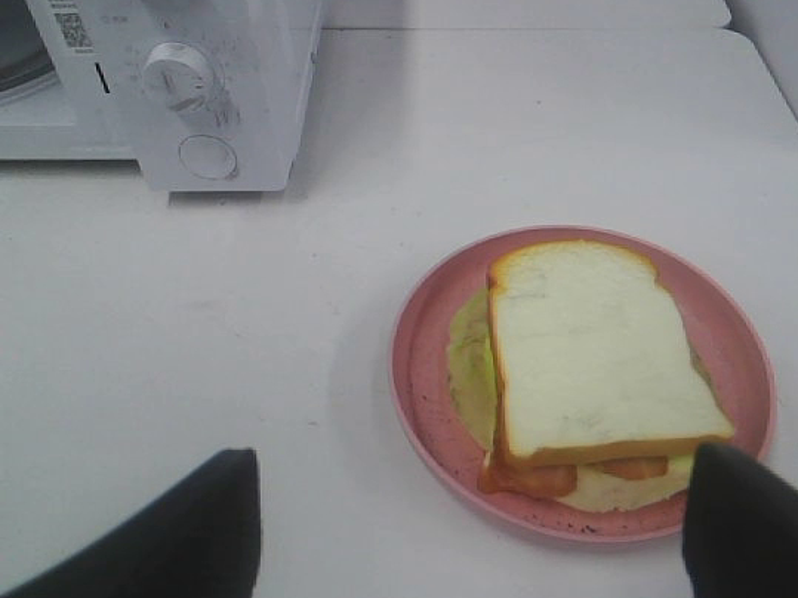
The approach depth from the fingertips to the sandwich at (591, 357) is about 24.3 cm.
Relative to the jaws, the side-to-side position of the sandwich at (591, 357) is 6.6 cm right.
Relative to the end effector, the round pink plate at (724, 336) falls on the right.
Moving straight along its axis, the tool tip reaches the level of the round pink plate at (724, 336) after 29.9 cm.
